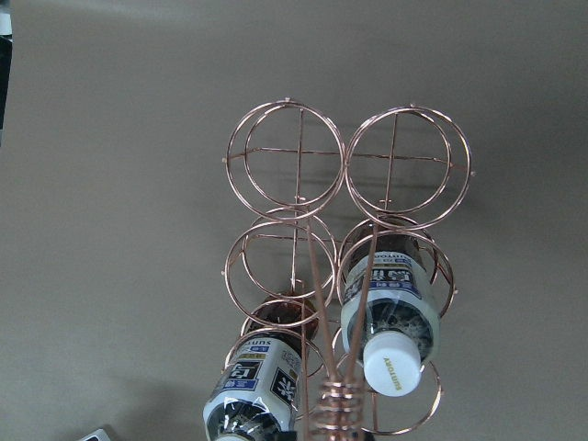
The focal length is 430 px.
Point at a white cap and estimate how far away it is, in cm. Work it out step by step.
Position in the image: (390, 354)
Endpoints: (391, 331), (391, 395)
Apparent span = 395 - 331 = 64 px
True span ≈ 3.7 cm
Distance = focal length × true span / apparent span = 430 × 3.7 / 64 = 24.9 cm
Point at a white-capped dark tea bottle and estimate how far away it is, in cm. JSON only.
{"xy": [401, 323], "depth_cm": 27.1}
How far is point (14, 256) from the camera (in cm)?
51.2
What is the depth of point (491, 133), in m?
0.445
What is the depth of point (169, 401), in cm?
50.6
